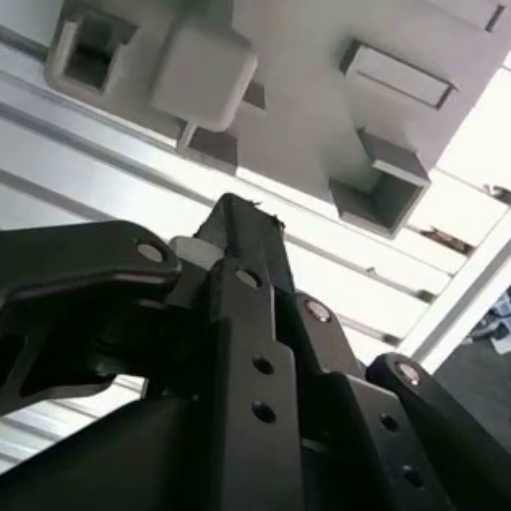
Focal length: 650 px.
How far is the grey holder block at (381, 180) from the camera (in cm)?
35.0
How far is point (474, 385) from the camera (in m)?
1.513
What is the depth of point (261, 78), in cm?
33.6
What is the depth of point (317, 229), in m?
0.392
